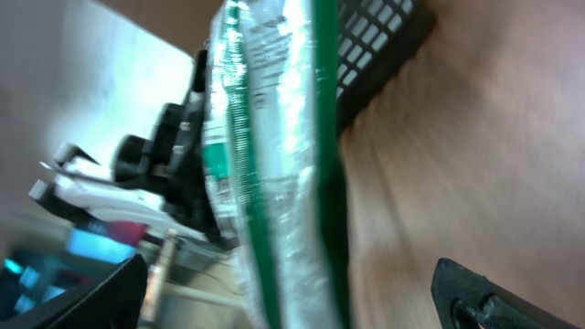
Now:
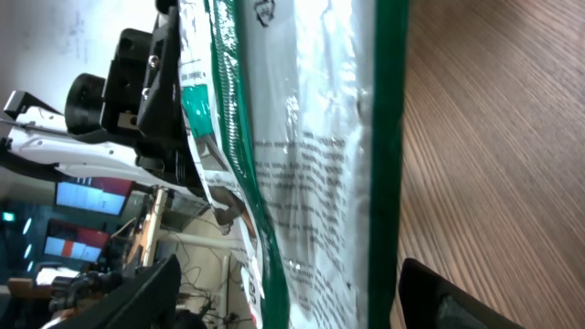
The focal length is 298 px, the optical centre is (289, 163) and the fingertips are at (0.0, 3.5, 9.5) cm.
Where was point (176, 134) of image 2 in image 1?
[196, 181]
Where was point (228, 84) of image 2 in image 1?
[238, 143]
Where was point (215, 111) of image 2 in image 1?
[229, 161]
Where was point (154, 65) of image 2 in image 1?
[185, 129]
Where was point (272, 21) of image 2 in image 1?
[265, 105]
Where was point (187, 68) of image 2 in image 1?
[212, 132]
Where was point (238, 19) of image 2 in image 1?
[246, 103]
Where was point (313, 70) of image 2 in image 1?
[289, 136]
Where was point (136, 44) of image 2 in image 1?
[175, 114]
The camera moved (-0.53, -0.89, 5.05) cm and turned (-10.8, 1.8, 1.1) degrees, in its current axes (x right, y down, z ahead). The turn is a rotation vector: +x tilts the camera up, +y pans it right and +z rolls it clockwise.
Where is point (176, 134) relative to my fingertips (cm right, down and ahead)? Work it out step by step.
Same point in image 1: (196, 181)
Lens distortion: small
Corrected for the turn = (196, 181) rotated by (10.8, -1.8, -1.1) degrees = (185, 126)
Shift in x = 185 − 176 = 9 px, too small to triangulate
Depth ≈ 18.6 cm
Right of the camera = (x − centre x) × depth ÷ focal length = (176 − 289) × 18.6 ÷ 298 = -7.1 cm
Down from the camera = (y − centre y) × depth ÷ focal length = (134 − 163) × 18.6 ÷ 298 = -1.8 cm
From the fingertips = (right, down, depth) − fingertips = (-7.1, -1.8, 18.6) − (0.0, 3.5, 9.5) = (-7.1, -5.3, 9.1) cm
Between the fingers? no
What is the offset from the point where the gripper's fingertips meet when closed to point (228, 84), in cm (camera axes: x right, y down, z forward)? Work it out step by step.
Same point in image 1: (238, 143)
Lens distortion: small
Corrected for the turn = (238, 143) rotated by (10.8, -1.8, -1.1) degrees = (226, 86)
Shift in x = 226 − 228 = -2 px, too small to triangulate
Depth ≈ 10.3 cm
Right of the camera = (x − centre x) × depth ÷ focal length = (228 − 289) × 10.3 ÷ 298 = -2.1 cm
Down from the camera = (y − centre y) × depth ÷ focal length = (84 − 163) × 10.3 ÷ 298 = -2.7 cm
From the fingertips = (right, down, depth) − fingertips = (-2.1, -2.7, 10.3) − (0.0, 3.5, 9.5) = (-2.1, -6.2, 0.8) cm
Between the fingers? no
